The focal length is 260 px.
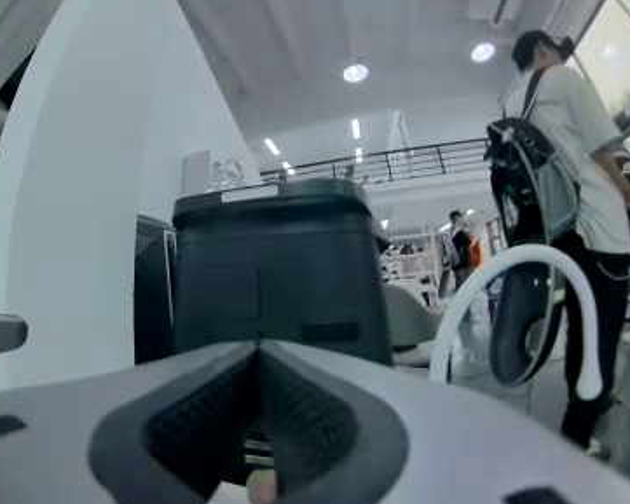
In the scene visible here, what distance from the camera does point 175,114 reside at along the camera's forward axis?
181.6 centimetres

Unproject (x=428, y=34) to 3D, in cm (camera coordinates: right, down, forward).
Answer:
(239.3, -402.5, 399.5)

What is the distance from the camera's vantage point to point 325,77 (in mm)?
4976

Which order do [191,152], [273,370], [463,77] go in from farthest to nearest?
1. [463,77]
2. [191,152]
3. [273,370]

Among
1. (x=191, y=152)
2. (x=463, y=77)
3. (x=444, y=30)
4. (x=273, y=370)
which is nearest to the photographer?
(x=273, y=370)

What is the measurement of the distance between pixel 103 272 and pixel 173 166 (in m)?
1.780

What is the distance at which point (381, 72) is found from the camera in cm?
489.4

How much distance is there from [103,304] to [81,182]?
0.701 feet

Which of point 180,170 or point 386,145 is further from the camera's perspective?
point 386,145

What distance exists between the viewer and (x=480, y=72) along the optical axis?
4.740m

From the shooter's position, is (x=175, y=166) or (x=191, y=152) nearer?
(x=175, y=166)

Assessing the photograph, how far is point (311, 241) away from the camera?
579mm

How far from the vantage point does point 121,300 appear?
1.318 feet

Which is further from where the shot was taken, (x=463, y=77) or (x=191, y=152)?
(x=463, y=77)

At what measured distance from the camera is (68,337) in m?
0.292

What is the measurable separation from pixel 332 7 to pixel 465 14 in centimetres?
251.2

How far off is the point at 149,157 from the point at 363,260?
170.8cm

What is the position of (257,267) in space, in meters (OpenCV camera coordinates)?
(-0.125, 0.036, 0.575)

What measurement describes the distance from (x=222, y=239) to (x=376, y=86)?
5897mm

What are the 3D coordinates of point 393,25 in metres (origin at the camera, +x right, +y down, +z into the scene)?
(1.666, -4.086, 3.858)

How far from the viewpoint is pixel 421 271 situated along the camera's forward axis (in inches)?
230.86

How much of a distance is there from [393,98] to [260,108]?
2990mm

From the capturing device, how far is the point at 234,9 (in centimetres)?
331.9
